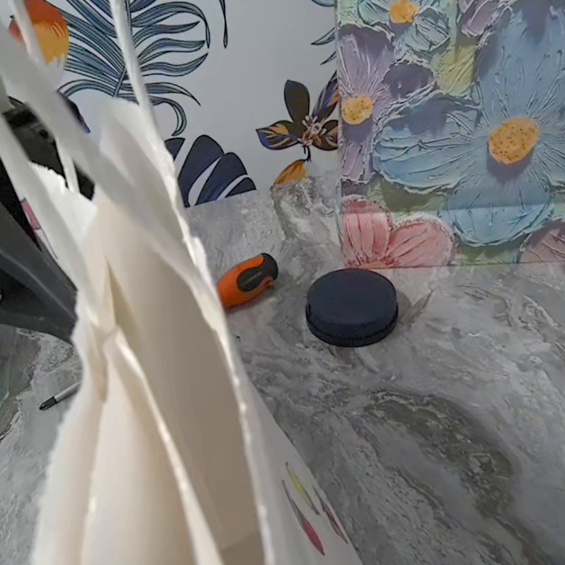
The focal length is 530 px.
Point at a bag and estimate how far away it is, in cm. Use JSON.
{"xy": [491, 1], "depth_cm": 38.4}
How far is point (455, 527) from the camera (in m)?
0.333
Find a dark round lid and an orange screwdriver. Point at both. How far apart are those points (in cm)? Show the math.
Dark round lid: at (349, 305), depth ≈ 47.3 cm
Orange screwdriver: at (249, 279), depth ≈ 52.2 cm
Difference across the image ≈ 9.0 cm
Depth difference = 52.2 - 47.3 = 4.9 cm
Total distance = √(difference across the image² + depth difference²) = √(9.0² + 4.9²) = 10.2 cm
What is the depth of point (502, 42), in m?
0.397
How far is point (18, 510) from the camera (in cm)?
40.0
